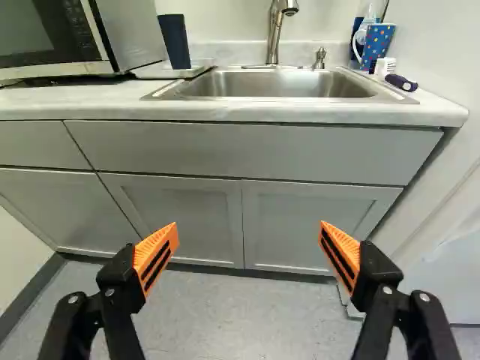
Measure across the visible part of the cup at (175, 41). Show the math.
True size ~ 8.0 cm
Endpoints: (164, 43), (187, 40)
Apparent size = sqrt((187 - 164)**2 + (43 - 40)**2) = 23 px
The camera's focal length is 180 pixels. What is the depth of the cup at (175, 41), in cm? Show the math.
Depth = focal length * true size / apparent size = 180 * 8.0 / 23 = 62.6 cm
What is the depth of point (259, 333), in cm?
76.5
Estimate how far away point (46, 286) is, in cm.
88.6
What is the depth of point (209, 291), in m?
0.89
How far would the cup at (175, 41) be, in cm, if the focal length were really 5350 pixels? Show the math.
Depth = focal length * true size / apparent size = 5350 * 8.0 / 23 = 1860.9 cm
